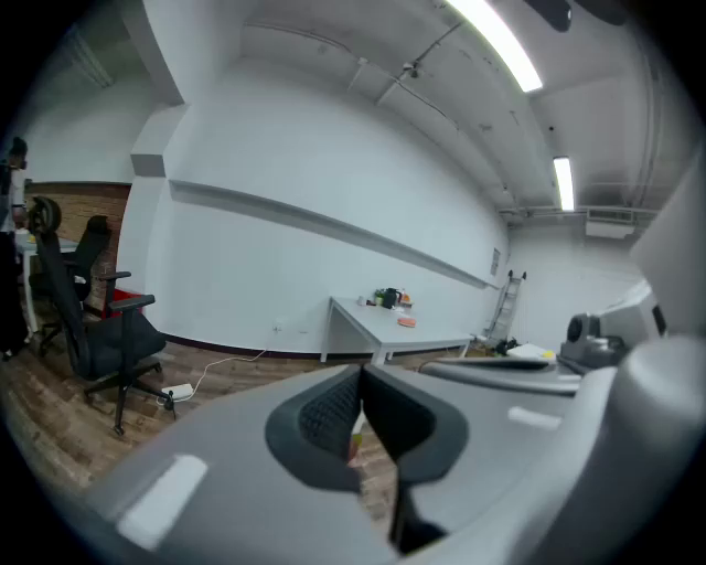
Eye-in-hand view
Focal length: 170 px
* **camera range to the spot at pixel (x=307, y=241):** 1.44 m.
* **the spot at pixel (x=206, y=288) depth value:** 1.13 m.
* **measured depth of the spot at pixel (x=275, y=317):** 1.42 m.
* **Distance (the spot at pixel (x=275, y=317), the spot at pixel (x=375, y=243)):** 1.24 m.
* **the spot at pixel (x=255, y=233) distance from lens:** 1.24 m.
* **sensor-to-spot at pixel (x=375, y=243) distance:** 1.74 m.
